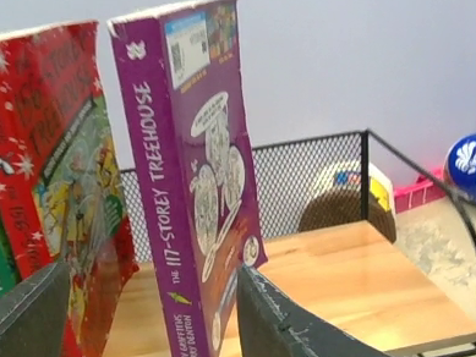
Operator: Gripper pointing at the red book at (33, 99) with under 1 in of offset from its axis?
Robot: nope
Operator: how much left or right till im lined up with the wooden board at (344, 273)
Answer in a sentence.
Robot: The horizontal offset in the image from the tool tip to the wooden board at (344, 273) is 5.1 in to the right.
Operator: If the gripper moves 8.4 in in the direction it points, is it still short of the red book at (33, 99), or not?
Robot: nope
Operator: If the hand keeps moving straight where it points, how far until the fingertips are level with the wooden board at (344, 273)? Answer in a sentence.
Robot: Along where the gripper points, the separation between its tips and the wooden board at (344, 273) is 4.2 in.
